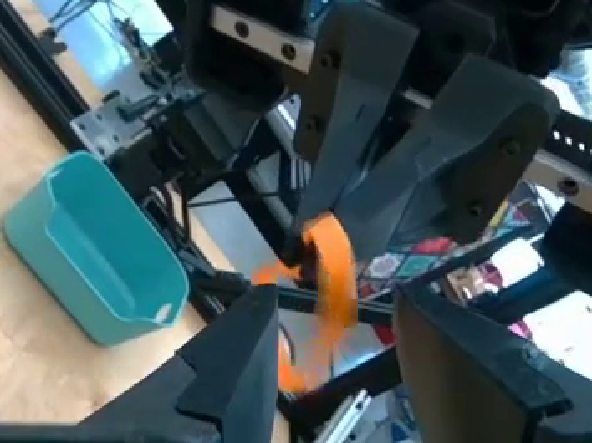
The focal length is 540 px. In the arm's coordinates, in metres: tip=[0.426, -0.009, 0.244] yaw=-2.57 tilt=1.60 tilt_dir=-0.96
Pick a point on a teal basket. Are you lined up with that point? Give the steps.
Teal basket: pixel (86, 239)
Spot straight below the gripper: (332, 312)
Offset right in the picture ≈ -0.011 m
Offset up in the picture ≈ 0.364 m
Picture right, in the arm's axes = (cos(yaw), sin(yaw)) = (cos(-2.57), sin(-2.57)) = (-0.841, -0.541)
Picture up, in the arm's axes = (-sin(yaw), cos(yaw)) = (0.541, -0.841)
Move = offset right · picture right + offset up · picture up = -0.011 · (-0.841, -0.541) + 0.364 · (0.541, -0.841) = (0.206, -0.300) m
Target = tip + move = (0.426, -0.009) + (0.206, -0.300) = (0.632, -0.309) m
Distance to move = √(0.206² + (-0.300)²) = 0.364 m
Lined up (within 0.02 m)? 0.364 ≥ 0.02, so no
